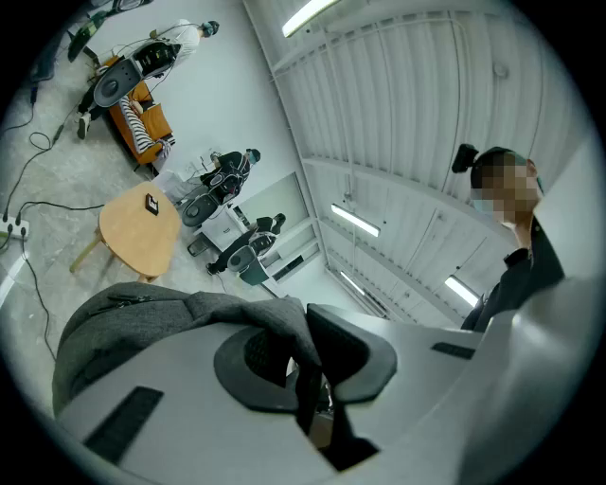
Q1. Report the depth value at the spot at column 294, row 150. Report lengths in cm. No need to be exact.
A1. 278

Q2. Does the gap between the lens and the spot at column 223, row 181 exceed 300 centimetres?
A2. no

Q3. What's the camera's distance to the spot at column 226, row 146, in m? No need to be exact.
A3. 2.03

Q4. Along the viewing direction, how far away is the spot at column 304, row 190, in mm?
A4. 3564

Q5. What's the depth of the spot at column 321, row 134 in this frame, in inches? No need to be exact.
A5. 85

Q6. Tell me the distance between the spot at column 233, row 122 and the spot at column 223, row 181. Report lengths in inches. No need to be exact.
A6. 57

